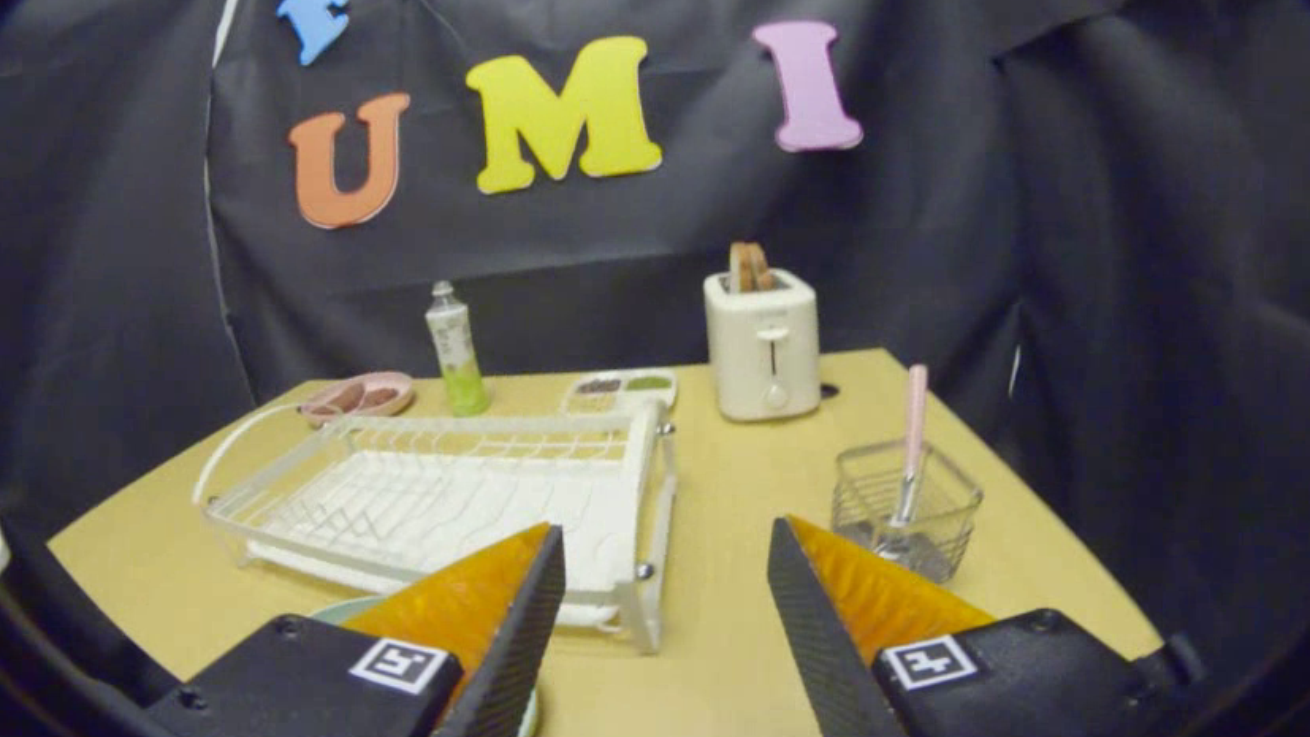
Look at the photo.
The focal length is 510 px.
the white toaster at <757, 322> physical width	12.7 cm
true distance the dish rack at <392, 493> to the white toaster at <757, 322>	46.5 cm
